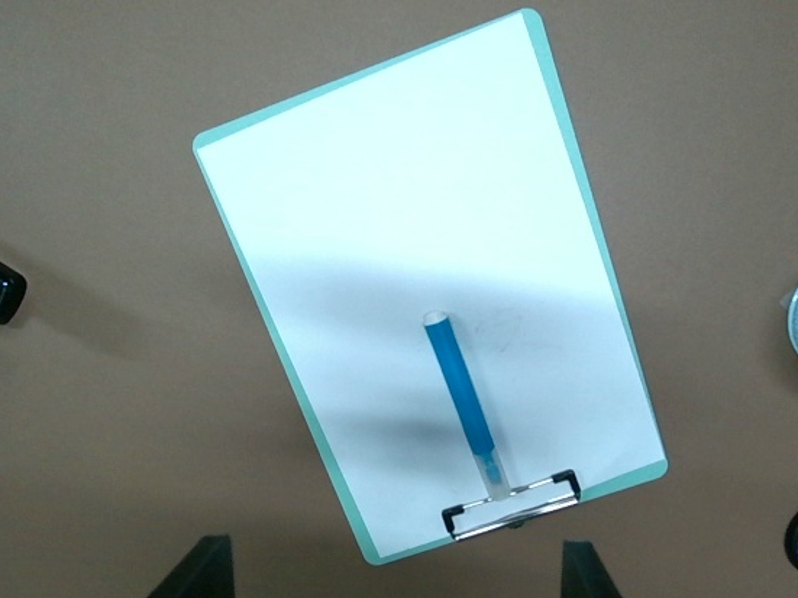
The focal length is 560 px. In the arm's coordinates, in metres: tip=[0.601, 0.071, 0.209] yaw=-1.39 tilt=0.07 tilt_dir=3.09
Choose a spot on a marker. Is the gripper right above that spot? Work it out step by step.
Marker: pixel (461, 397)
Where the gripper would land: (424, 381)
Gap right in the image ≈ 0.024 m
Gap up in the image ≈ -0.008 m
Image right, in the arm's axes = (cos(yaw), sin(yaw)) = (cos(-1.39), sin(-1.39)) = (0.180, -0.984)
Image up, in the arm's axes = (-sin(yaw), cos(yaw)) = (0.984, 0.180)
Move = gap right · image right + gap up · image up = 0.024 · (0.180, -0.984) + (-0.008) · (0.984, 0.180) = (-0.004, -0.025) m
New position = tip + move = (0.601, 0.071) + (-0.004, -0.025) = (0.597, 0.046) m
Length of the move = √((-0.004)² + (-0.025)²) = 0.025 m
Lined up (within 0.02 m)? 0.025 ≥ 0.02, so no
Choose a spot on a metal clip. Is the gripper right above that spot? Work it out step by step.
Metal clip: pixel (513, 501)
Where the gripper would land: (424, 381)
Gap right in the image ≈ 0.059 m
Gap up in the image ≈ -0.085 m
Image right, in the arm's axes = (cos(yaw), sin(yaw)) = (cos(-1.39), sin(-1.39)) = (0.180, -0.984)
Image up, in the arm's axes = (-sin(yaw), cos(yaw)) = (0.984, 0.180)
Move = gap right · image right + gap up · image up = 0.059 · (0.180, -0.984) + (-0.085) · (0.984, 0.180) = (-0.073, -0.073) m
New position = tip + move = (0.601, 0.071) + (-0.073, -0.073) = (0.528, -0.002) m
Length of the move = √((-0.073)² + (-0.073)²) = 0.103 m
Lined up (within 0.02 m)? 0.103 ≥ 0.02, so no
